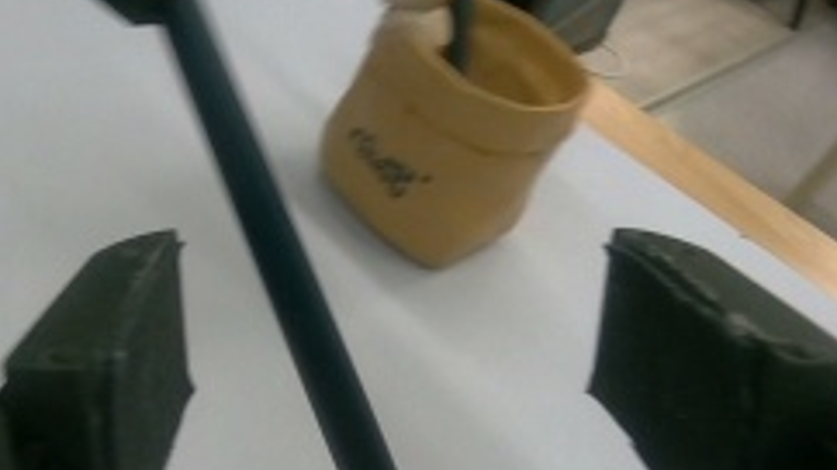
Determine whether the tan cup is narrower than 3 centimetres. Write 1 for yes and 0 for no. 0
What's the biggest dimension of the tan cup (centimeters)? 10.0 centimetres
